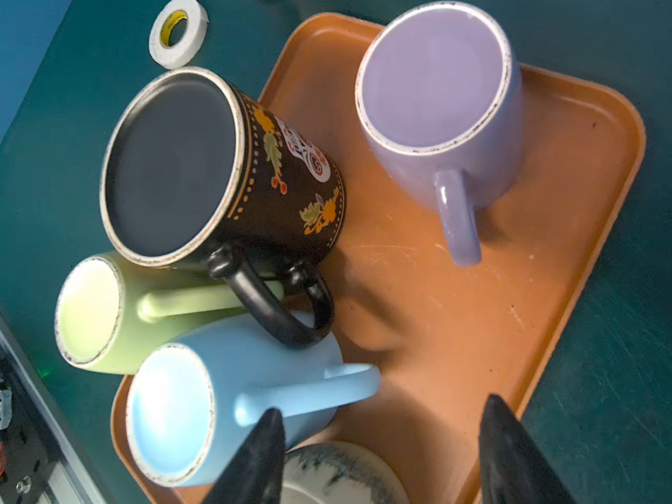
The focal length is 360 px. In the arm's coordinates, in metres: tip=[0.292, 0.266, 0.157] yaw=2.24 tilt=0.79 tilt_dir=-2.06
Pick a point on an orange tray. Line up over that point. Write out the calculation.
Orange tray: pixel (456, 330)
Going straight down, the gripper lands at: (450, 369)
Error right in the picture ~ 0.005 m
Error up in the picture ~ 0.021 m
Picture right, in the arm's axes = (cos(yaw), sin(yaw)) = (cos(2.24), sin(2.24)) = (-0.620, 0.784)
Picture up, in the arm's axes = (-sin(yaw), cos(yaw)) = (-0.784, -0.620)
Move = error right * picture right + error up * picture up = 0.005 * (-0.620, 0.784) + 0.021 * (-0.784, -0.620) = (-0.020, -0.009) m
Goal = tip + move = (0.292, 0.266) + (-0.020, -0.009) = (0.272, 0.257) m
Distance to move = sqrt((-0.020)**2 + (-0.009)**2) = 0.022 m
Lined up before moving (within 0.02 m)? 0.022 >= 0.02, so no
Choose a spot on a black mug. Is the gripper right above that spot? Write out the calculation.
Black mug: pixel (222, 195)
Going straight down, the gripper lands at: (450, 369)
Error right in the picture ~ -0.086 m
Error up in the picture ~ 0.080 m
Picture right, in the arm's axes = (cos(yaw), sin(yaw)) = (cos(2.24), sin(2.24)) = (-0.620, 0.784)
Picture up, in the arm's axes = (-sin(yaw), cos(yaw)) = (-0.784, -0.620)
Move = error right * picture right + error up * picture up = -0.086 * (-0.620, 0.784) + 0.080 * (-0.784, -0.620) = (-0.009, -0.117) m
Goal = tip + move = (0.292, 0.266) + (-0.009, -0.117) = (0.283, 0.149) m
Distance to move = sqrt((-0.009)**2 + (-0.117)**2) = 0.117 m
Lined up (within 0.02 m)? 0.117 >= 0.02, so no
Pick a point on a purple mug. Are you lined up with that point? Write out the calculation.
Purple mug: pixel (438, 94)
Going straight down, the gripper lands at: (450, 369)
Error right in the picture ~ 0.015 m (as if seen from straight overhead; perspective puts the point's pixel left of the landing spot)
Error up in the picture ~ 0.119 m
Picture right, in the arm's axes = (cos(yaw), sin(yaw)) = (cos(2.24), sin(2.24)) = (-0.620, 0.784)
Picture up, in the arm's axes = (-sin(yaw), cos(yaw)) = (-0.784, -0.620)
Move = error right * picture right + error up * picture up = 0.015 * (-0.620, 0.784) + 0.119 * (-0.784, -0.620) = (-0.103, -0.062) m
Goal = tip + move = (0.292, 0.266) + (-0.103, -0.062) = (0.189, 0.204) m
Distance to move = sqrt((-0.103)**2 + (-0.062)**2) = 0.120 m
Lined up (within 0.02 m)? 0.120 >= 0.02, so no
